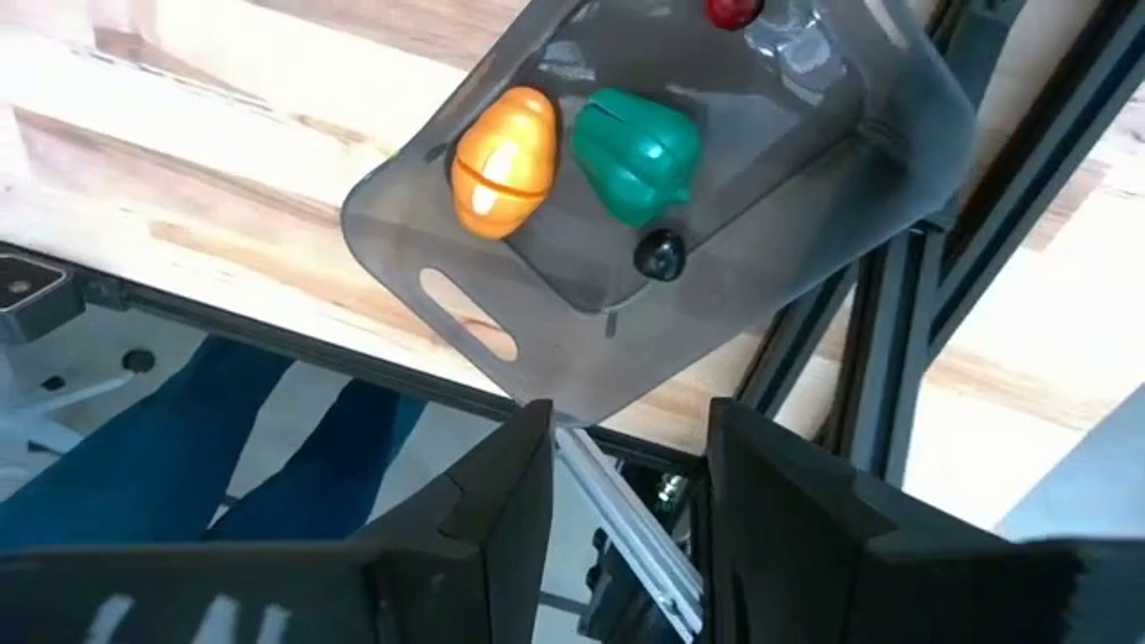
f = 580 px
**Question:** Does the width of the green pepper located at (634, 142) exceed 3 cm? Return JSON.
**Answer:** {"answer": true}

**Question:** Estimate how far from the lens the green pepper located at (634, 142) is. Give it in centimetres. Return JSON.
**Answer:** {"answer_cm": 23.1}

